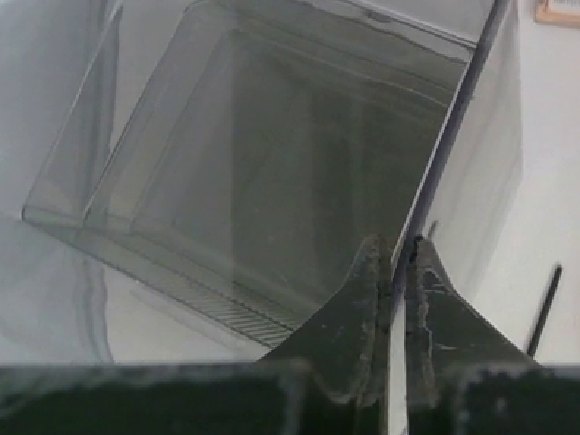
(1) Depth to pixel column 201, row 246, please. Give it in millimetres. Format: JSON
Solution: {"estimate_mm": 314}
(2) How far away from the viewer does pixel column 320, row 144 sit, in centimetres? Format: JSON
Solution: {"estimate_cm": 29.3}
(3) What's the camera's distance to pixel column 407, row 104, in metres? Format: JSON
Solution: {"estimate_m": 0.276}
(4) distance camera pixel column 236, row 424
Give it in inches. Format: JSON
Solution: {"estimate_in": 1.3}
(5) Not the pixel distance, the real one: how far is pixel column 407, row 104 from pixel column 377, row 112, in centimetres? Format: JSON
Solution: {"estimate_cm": 1.5}
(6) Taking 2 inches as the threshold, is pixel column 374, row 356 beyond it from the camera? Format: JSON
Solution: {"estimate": true}
